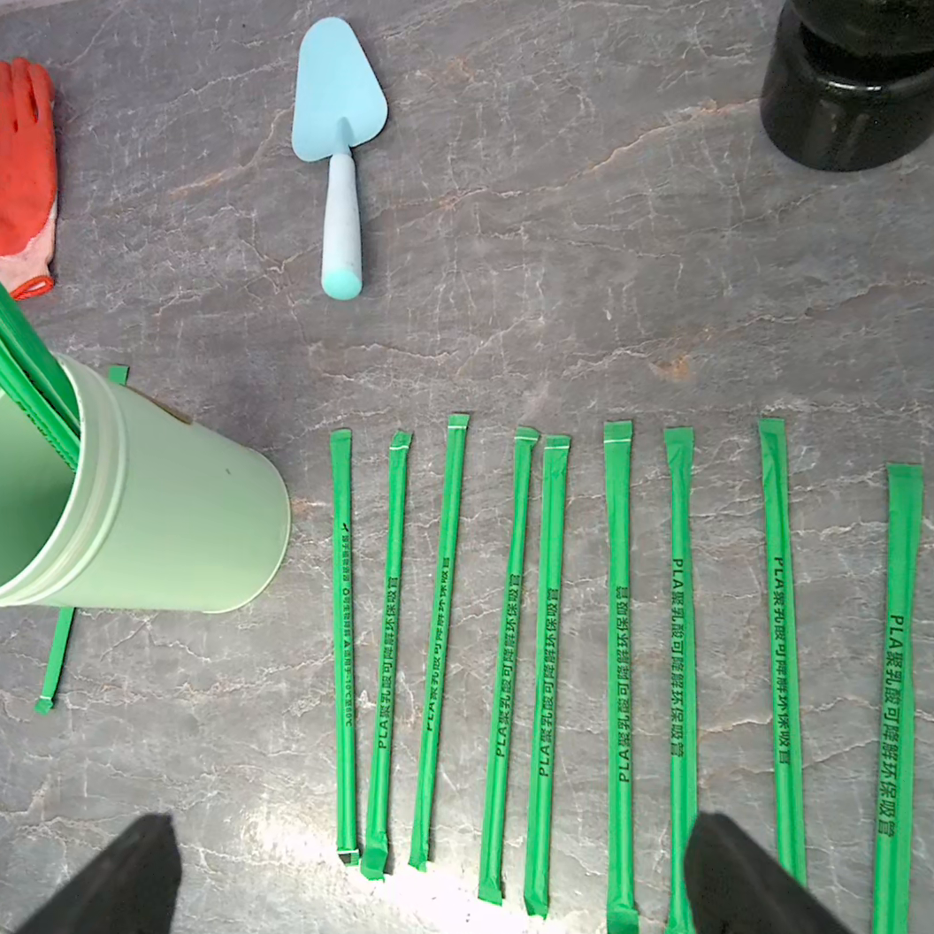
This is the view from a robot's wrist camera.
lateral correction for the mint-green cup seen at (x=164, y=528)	left
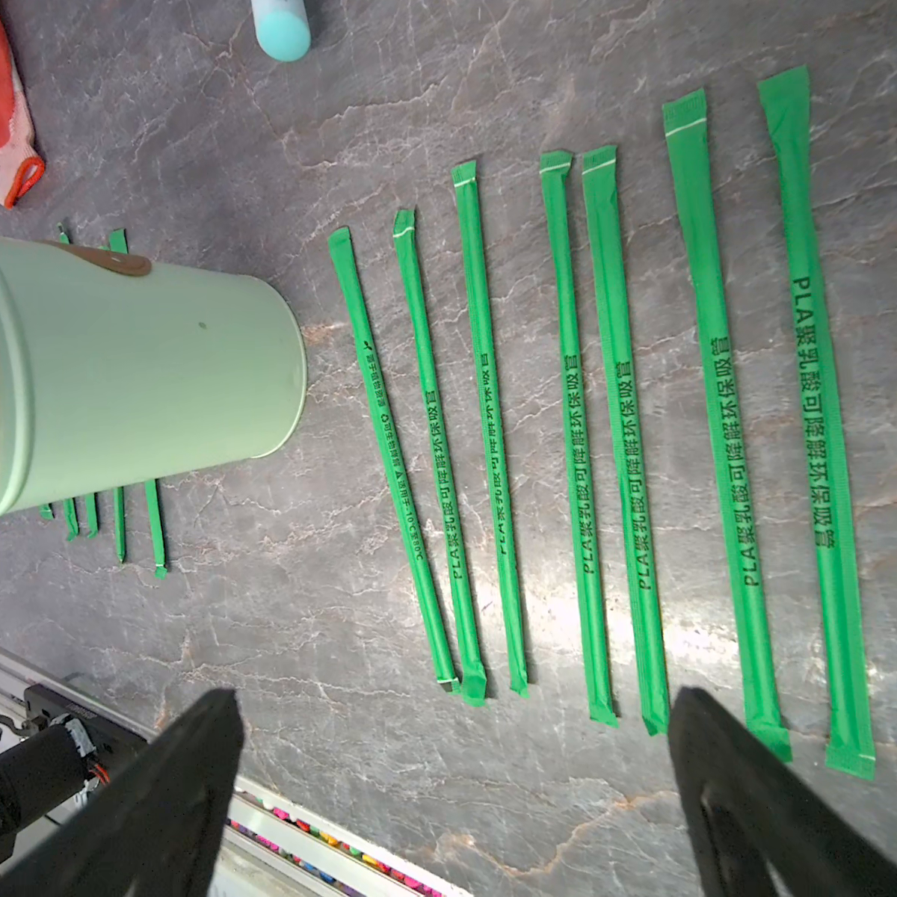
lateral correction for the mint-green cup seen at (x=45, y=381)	left
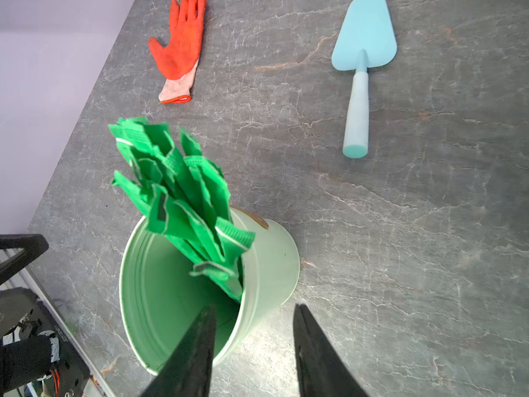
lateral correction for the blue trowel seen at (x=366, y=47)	right
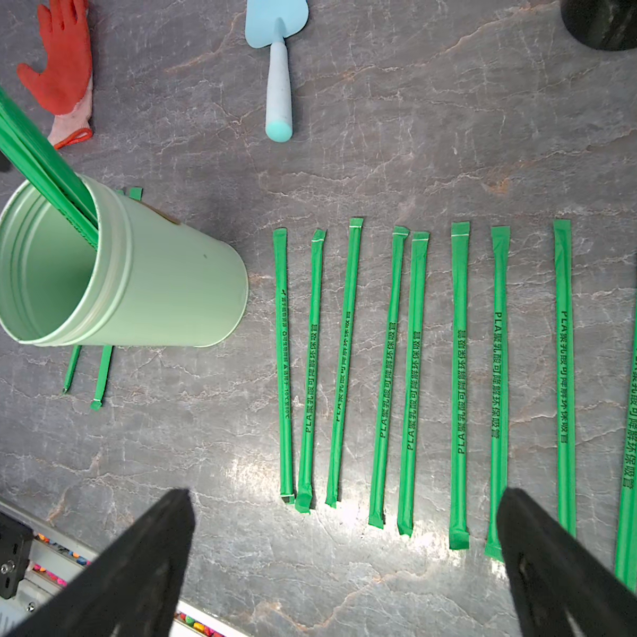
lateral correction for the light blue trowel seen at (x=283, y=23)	left
